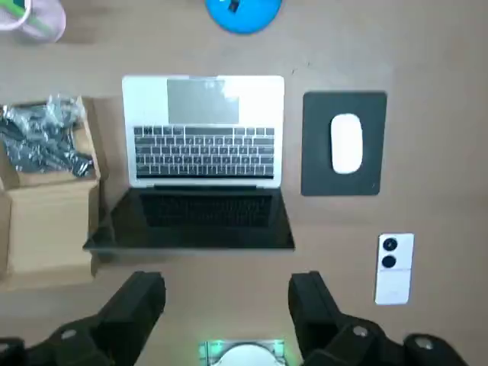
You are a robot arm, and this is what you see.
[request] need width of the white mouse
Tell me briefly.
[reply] Just about 2.3 inches.
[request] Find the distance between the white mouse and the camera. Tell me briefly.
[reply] That's 22.0 inches.
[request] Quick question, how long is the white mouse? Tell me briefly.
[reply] around 4.5 inches
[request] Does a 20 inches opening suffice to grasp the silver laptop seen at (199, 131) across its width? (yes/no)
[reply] Yes.
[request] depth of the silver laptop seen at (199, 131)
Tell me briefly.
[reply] The camera is 22.6 inches from the silver laptop seen at (199, 131).
